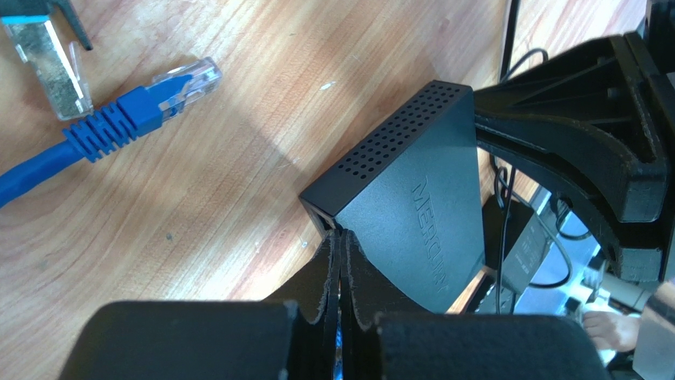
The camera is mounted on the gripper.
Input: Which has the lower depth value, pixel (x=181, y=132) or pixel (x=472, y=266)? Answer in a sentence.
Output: Pretty sure it's pixel (x=181, y=132).
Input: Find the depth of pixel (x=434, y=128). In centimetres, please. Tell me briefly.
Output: 16.5 centimetres or so.
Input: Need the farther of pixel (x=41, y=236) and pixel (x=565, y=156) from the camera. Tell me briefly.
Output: Looks like pixel (x=565, y=156).
